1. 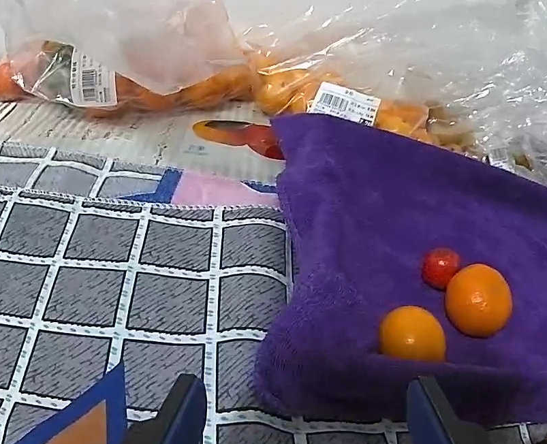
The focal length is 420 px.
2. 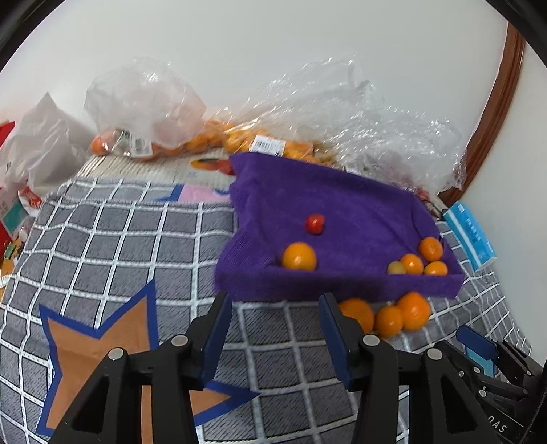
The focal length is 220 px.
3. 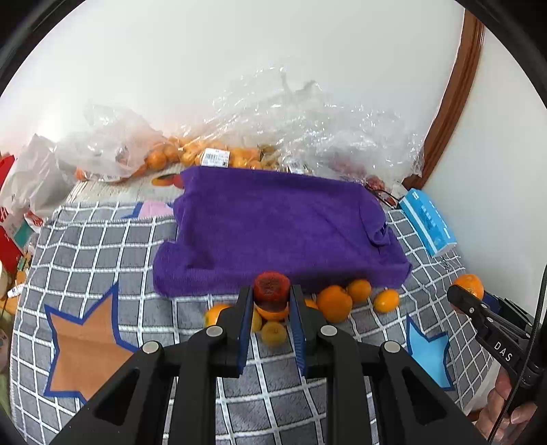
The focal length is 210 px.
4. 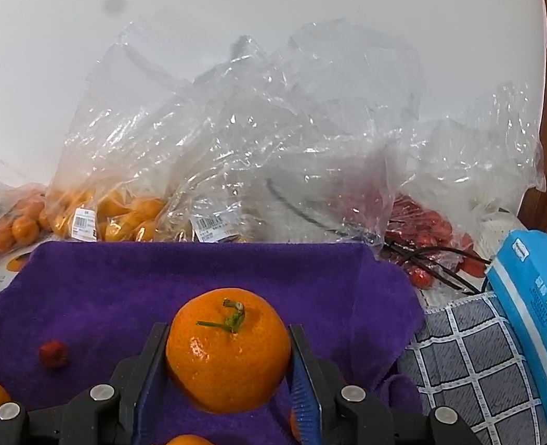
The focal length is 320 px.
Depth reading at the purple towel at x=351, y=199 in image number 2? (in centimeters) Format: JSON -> {"result_cm": 35.4}
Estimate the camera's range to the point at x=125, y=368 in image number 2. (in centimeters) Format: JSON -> {"result_cm": 5.2}
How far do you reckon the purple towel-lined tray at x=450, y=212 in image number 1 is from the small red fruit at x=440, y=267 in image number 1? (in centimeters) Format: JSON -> {"result_cm": 9.7}
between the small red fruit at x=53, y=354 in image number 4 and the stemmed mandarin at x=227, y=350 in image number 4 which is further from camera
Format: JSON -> {"result": "small red fruit"}
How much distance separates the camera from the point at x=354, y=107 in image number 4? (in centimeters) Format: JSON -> {"result_cm": 20.4}
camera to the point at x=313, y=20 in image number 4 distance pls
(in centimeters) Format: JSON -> {"result_cm": 31.0}
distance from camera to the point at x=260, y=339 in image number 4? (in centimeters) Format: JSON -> {"result_cm": 9.4}
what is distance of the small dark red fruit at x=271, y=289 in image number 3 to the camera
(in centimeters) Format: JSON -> {"result_cm": 11.5}
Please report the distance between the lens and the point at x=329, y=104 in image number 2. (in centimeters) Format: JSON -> {"result_cm": 36.8}
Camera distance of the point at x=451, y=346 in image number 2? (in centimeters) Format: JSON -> {"result_cm": 11.6}
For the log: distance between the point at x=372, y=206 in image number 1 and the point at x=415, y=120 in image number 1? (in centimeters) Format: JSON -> {"result_cm": 12.4}
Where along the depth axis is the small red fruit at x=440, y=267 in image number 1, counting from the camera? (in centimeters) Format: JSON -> {"result_cm": 23.0}
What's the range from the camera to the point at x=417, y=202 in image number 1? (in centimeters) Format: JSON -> {"result_cm": 30.6}
